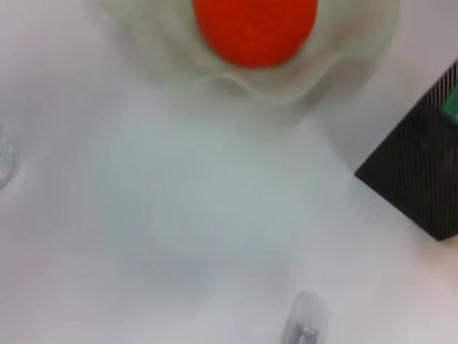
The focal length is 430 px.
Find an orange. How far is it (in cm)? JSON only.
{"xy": [255, 34], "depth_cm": 29.5}
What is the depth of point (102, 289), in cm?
27.7
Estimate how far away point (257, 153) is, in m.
0.310
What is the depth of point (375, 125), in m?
0.318
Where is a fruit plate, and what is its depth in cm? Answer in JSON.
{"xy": [352, 29], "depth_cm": 32.1}
